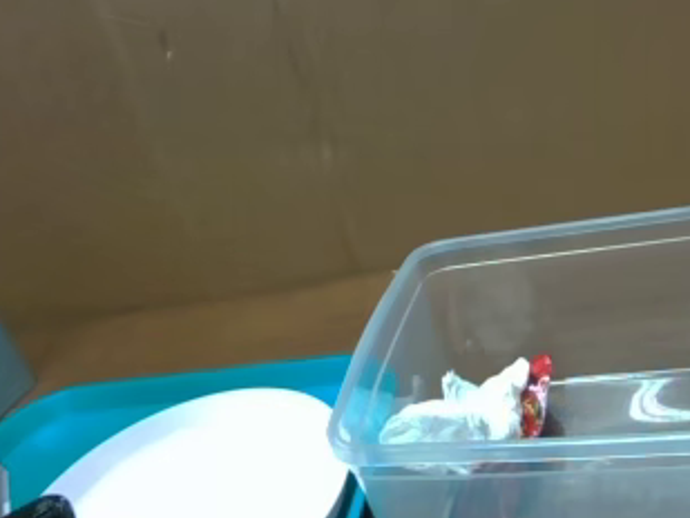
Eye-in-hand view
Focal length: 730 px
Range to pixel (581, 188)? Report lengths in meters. 0.570 m
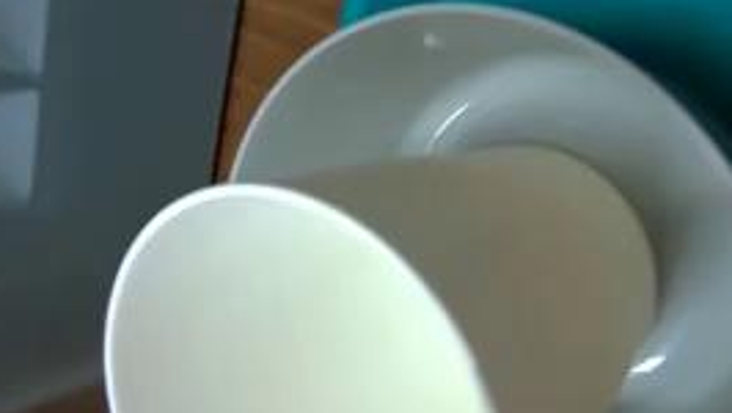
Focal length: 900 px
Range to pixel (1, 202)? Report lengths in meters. 0.219 m
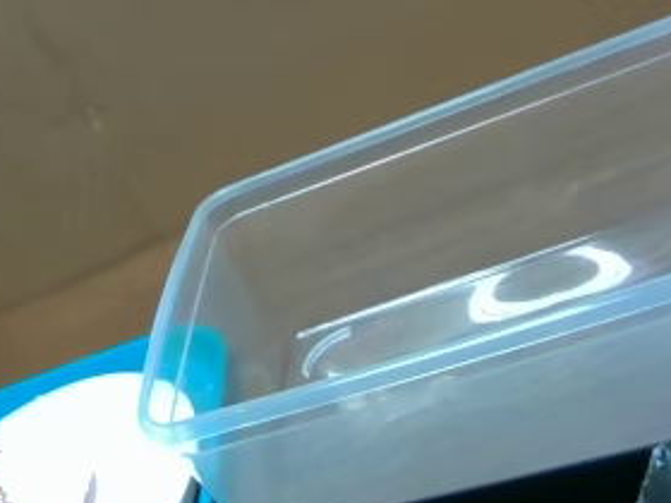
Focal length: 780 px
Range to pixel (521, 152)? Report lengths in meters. 0.396 m
